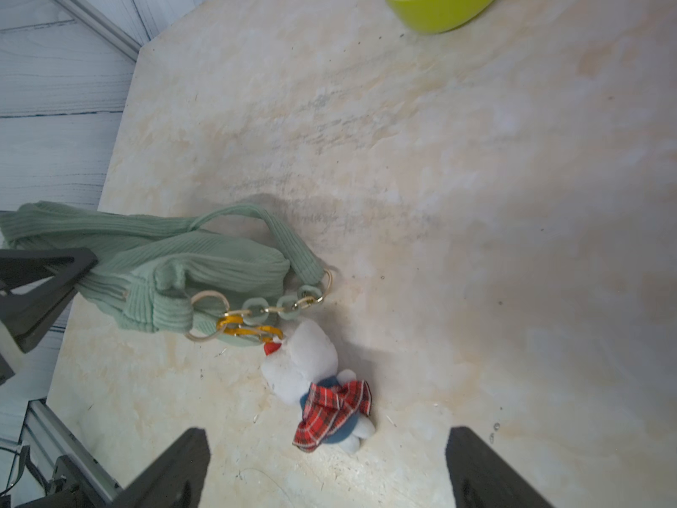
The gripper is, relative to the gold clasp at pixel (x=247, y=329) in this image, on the right.
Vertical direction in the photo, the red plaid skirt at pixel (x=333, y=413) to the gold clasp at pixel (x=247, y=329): up.
